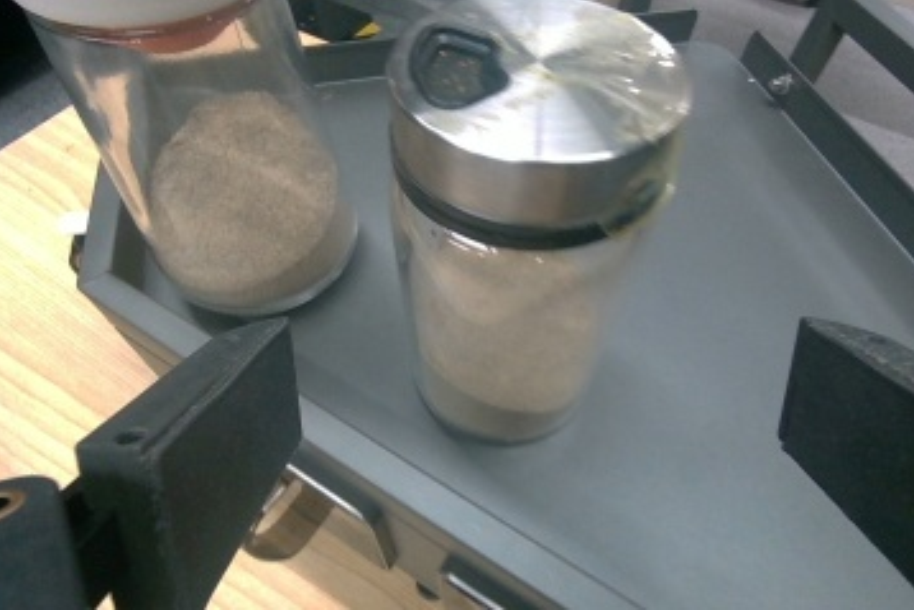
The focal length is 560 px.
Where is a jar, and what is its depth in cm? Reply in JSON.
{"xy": [179, 67], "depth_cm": 12.0}
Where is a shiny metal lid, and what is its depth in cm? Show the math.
Position in the image: (539, 82)
Edges: (394, 113), (685, 113)
Apparent size = 685 − 394 = 291 px
True size ≈ 4.6 cm
Depth = focal length × true size / apparent size = 560 × 4.6 / 291 = 8.9 cm
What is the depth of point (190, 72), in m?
0.121
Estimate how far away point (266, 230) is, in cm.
15.5
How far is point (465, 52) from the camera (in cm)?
9.6
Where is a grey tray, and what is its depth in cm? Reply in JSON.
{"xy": [652, 511], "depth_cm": 15.1}
